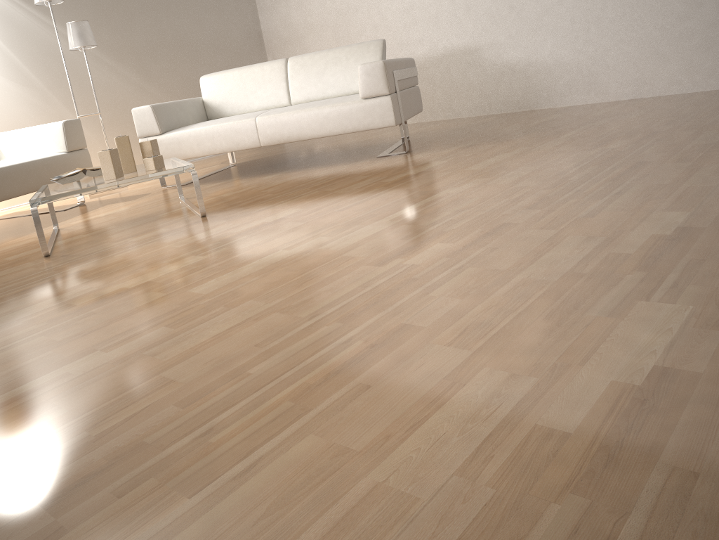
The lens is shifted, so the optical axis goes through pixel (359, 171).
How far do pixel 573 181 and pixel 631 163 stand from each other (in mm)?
297

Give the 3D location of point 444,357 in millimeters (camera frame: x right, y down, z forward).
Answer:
(148, 324, 1072)

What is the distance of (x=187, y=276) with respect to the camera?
190 centimetres

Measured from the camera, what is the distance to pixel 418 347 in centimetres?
113

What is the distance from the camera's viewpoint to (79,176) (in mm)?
3102

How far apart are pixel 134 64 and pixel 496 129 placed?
343 cm

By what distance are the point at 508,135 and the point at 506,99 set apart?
4.61ft

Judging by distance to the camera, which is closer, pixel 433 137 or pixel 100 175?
pixel 100 175

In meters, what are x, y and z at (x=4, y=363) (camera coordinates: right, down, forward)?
(-0.83, 0.45, 1.44)

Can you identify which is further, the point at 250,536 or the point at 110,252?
the point at 110,252

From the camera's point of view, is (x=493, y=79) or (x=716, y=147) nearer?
(x=716, y=147)

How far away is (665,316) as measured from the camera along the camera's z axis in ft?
3.51

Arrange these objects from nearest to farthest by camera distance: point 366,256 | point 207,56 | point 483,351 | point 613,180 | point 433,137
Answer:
point 483,351 → point 366,256 → point 613,180 → point 433,137 → point 207,56

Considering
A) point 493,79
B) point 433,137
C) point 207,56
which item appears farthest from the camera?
point 207,56

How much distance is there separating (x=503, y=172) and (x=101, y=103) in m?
4.07

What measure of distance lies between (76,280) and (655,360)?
1.85m

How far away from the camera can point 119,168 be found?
9.39ft

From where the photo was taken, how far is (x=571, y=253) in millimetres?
1473

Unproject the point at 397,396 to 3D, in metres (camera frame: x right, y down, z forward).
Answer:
(0.06, 0.36, 0.97)

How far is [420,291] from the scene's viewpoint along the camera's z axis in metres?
1.41

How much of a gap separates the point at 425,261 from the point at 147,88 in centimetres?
476

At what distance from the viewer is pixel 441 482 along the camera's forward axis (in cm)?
75

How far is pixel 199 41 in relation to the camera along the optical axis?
6.19 metres
